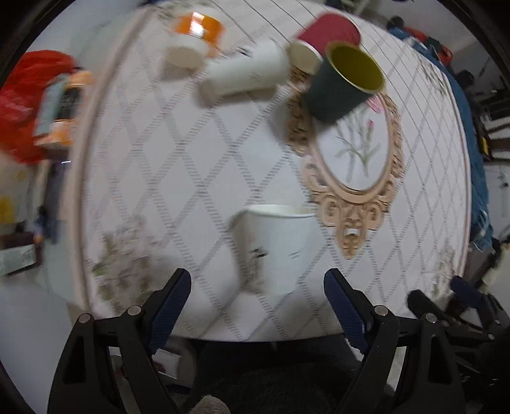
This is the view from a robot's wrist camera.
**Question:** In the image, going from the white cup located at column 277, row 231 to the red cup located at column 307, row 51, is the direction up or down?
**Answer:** up

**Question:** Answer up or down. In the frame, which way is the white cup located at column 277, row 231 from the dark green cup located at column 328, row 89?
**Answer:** down

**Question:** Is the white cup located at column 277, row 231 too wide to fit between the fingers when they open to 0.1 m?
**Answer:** no

